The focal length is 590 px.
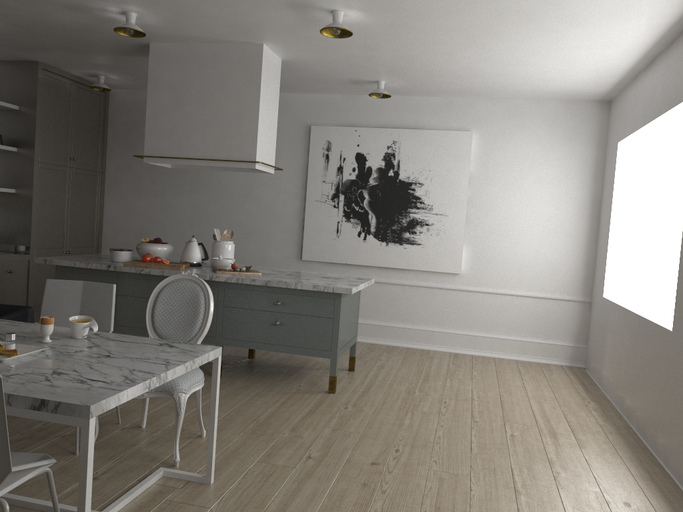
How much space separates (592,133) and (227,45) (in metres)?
3.23

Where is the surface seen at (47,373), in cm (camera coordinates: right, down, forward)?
(-95, 38, 191)

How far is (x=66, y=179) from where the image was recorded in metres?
5.78

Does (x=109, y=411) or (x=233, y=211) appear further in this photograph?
(x=233, y=211)

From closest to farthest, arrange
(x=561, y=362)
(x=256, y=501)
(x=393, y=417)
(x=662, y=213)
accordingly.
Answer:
(x=256, y=501) → (x=393, y=417) → (x=662, y=213) → (x=561, y=362)

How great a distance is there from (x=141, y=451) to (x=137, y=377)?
102 centimetres

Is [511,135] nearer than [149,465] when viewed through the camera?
No

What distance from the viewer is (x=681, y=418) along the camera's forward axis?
9.58 feet

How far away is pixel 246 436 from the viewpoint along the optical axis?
306cm

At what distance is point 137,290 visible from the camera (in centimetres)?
422

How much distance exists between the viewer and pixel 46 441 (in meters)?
2.80

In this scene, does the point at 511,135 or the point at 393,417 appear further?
the point at 511,135

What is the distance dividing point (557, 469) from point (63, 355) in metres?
2.33

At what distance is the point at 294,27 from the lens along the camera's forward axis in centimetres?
382

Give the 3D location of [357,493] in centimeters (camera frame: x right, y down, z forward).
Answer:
(7, 100, 250)

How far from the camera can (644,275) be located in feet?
17.0

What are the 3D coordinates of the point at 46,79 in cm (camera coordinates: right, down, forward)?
(-269, -161, 540)

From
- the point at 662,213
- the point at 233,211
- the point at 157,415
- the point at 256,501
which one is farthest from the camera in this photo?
the point at 233,211

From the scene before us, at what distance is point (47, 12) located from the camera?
12.7 ft

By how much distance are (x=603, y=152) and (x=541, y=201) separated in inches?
26.5

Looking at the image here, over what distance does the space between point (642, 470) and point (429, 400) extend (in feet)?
4.40

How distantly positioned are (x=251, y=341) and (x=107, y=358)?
1923 mm

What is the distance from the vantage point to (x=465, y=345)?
554 cm
